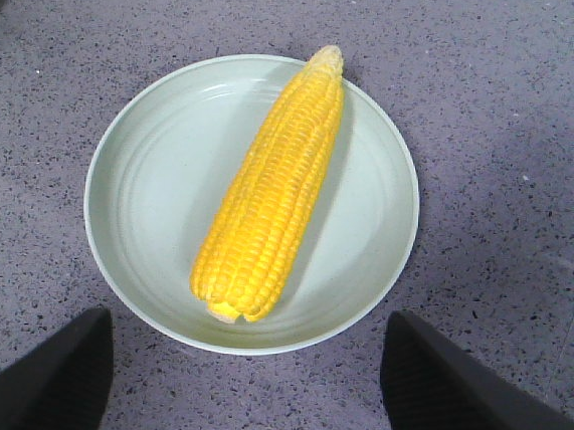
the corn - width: 0.045 m
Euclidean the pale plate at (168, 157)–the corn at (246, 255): 0.105 m
